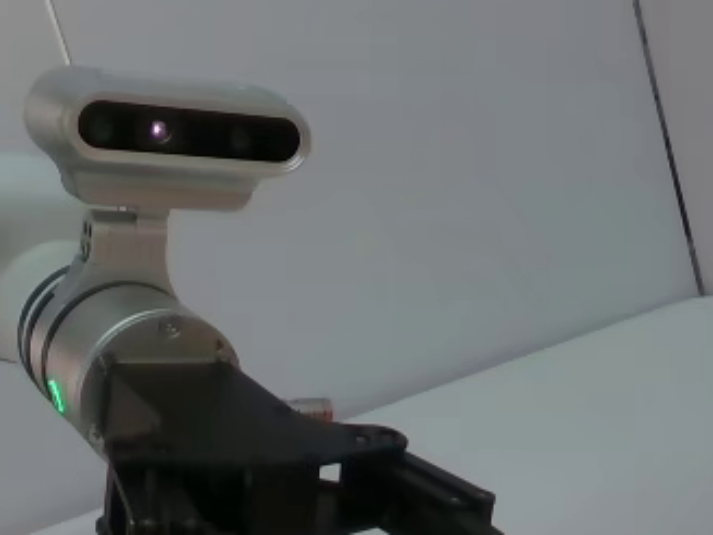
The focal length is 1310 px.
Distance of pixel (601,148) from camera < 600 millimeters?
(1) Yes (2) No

2

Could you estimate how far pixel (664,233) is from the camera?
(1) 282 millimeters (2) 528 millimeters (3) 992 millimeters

3

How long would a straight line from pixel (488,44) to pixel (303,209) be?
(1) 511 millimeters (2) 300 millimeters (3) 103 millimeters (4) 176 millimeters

4

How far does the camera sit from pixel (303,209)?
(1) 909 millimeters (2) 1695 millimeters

1

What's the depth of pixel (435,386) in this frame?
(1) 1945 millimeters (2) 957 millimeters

2

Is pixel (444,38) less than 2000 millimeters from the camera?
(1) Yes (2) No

1

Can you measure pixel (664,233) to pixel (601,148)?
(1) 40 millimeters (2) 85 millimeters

2

